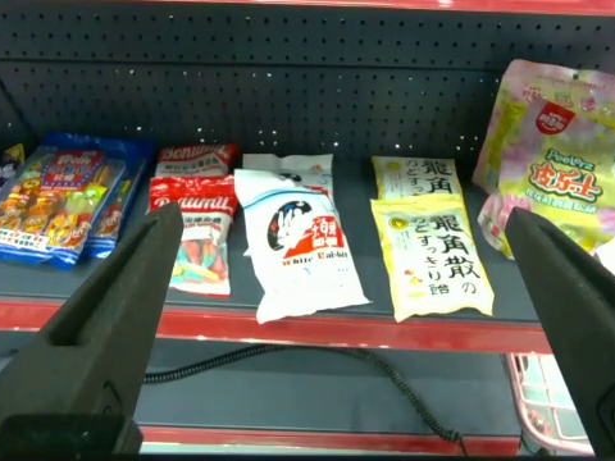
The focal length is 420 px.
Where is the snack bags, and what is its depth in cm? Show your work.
Pixel: (297, 237)
Opposite edges: (287, 180), (313, 313)
Apparent span = √((313 − 287)² + (313 − 180)²) = 136 px
Physical span ≈ 16.2 cm
Distance = focal length × physical span ÷ apparent span = 420 × 16.2 ÷ 136 = 50.0 cm
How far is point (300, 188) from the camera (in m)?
0.51
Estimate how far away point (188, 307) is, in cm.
46.4
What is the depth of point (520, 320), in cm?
47.6
